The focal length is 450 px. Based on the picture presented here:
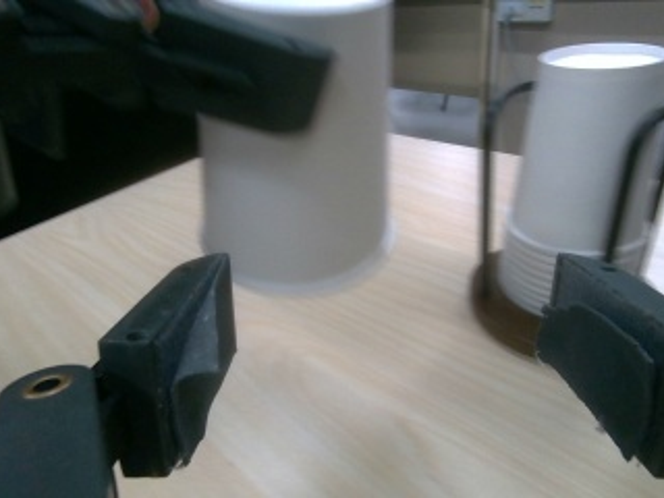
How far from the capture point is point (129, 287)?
1.183 feet

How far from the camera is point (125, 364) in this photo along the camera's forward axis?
6.4 cm

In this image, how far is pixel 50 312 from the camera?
1.139 ft

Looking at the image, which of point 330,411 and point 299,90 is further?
point 330,411

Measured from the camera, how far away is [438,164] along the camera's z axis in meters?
0.477

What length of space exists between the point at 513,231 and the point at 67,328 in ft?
1.013

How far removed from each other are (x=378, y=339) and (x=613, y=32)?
1.364 m

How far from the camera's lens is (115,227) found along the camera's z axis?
1.484ft

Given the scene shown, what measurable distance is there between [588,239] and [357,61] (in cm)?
15.9

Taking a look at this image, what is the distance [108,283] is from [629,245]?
364 mm

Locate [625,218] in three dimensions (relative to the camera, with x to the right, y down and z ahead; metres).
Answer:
(0.131, -0.013, 0.195)

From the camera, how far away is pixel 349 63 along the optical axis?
124mm

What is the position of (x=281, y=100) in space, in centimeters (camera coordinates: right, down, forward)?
(-1.3, -3.8, 11.7)

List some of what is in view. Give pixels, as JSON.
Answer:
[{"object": "black wire holder", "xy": [627, 173]}]

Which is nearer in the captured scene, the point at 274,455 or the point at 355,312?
the point at 274,455

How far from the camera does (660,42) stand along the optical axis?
45.41 inches

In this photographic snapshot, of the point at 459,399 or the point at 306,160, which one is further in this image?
the point at 459,399

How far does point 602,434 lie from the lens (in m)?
0.204
